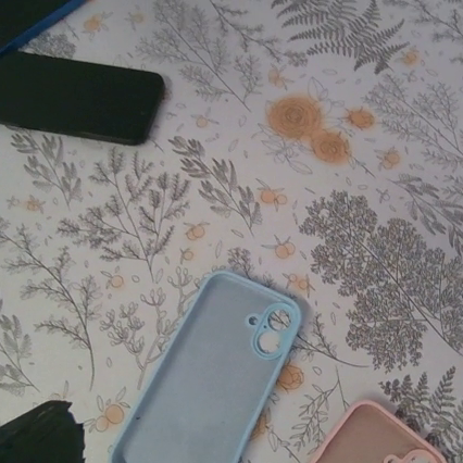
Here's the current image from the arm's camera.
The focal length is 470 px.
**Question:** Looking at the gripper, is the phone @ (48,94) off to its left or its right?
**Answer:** left

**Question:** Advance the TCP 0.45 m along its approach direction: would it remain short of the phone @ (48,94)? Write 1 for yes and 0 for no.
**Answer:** 0

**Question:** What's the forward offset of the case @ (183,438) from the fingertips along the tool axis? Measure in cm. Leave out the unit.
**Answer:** 15.2

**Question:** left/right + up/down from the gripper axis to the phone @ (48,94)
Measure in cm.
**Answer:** 21.8 to the left, then 3.0 up

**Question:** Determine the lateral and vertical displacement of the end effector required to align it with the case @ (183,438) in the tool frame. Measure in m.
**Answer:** 0.080 to the left, then 0.166 down

